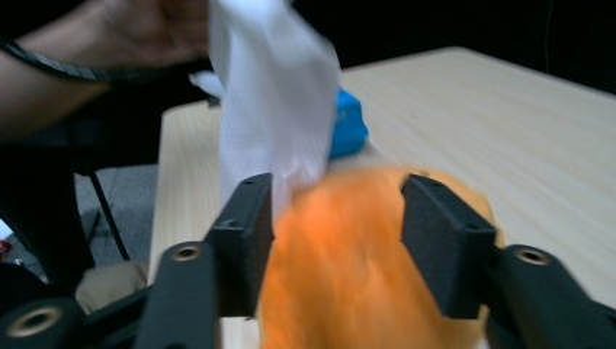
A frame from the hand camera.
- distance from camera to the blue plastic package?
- 34.7 cm
